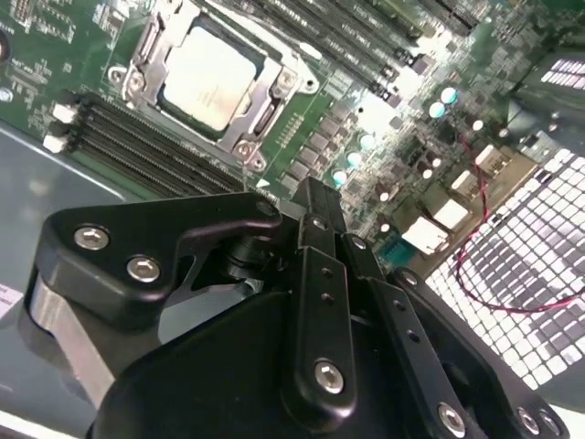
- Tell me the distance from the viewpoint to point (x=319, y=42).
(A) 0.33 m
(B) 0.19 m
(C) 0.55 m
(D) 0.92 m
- B
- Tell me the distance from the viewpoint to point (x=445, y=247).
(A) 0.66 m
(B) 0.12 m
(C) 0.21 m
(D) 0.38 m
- C
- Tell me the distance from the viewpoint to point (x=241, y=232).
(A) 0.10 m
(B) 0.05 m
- A
